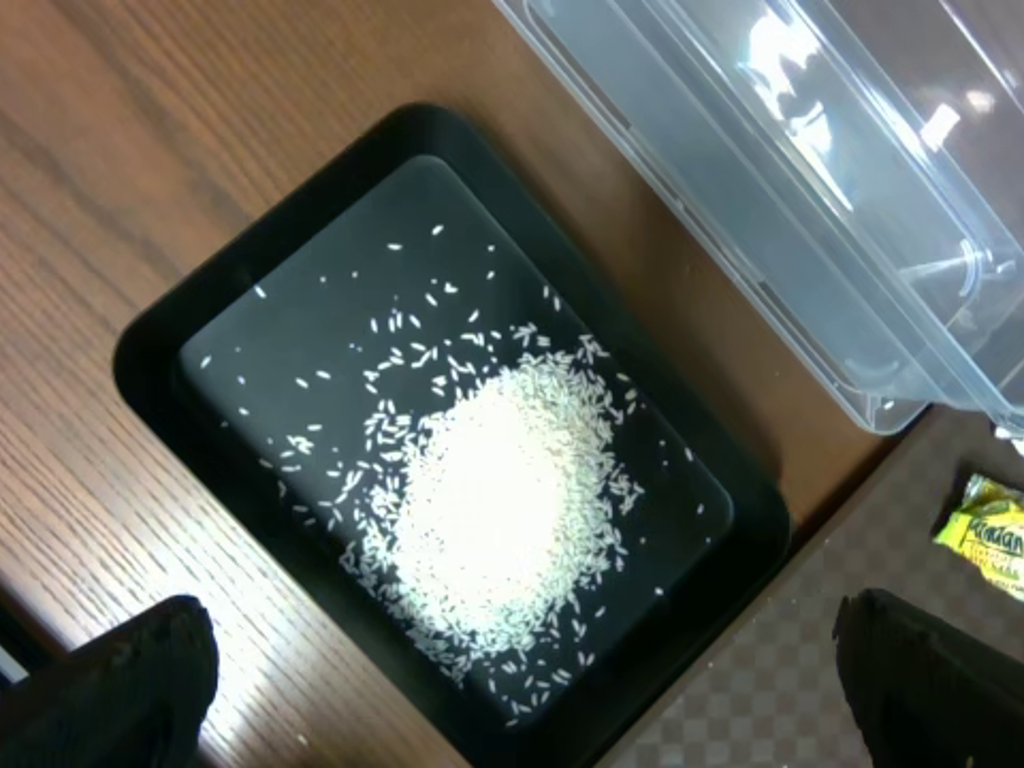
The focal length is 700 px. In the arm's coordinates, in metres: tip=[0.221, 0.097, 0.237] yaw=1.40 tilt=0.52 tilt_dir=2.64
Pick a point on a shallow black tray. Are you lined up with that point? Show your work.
Shallow black tray: pixel (419, 173)
Spot straight below the gripper: (426, 471)
Error right in the image ≈ -0.007 m
Error up in the image ≈ 0.144 m
Image right, in the arm's axes = (cos(yaw), sin(yaw)) = (cos(1.40), sin(1.40)) = (0.170, 0.985)
Image up, in the arm's axes = (-sin(yaw), cos(yaw)) = (-0.985, 0.170)
Move = error right · image right + error up · image up = -0.007 · (0.170, 0.985) + 0.144 · (-0.985, 0.170) = (-0.143, 0.018) m
Goal = tip + move = (0.221, 0.097) + (-0.143, 0.018) = (0.078, 0.115) m
Length of the move = √((-0.143)² + 0.018²) = 0.144 m
Lined up (within 0.02 m)? 0.144 ≥ 0.02, so no
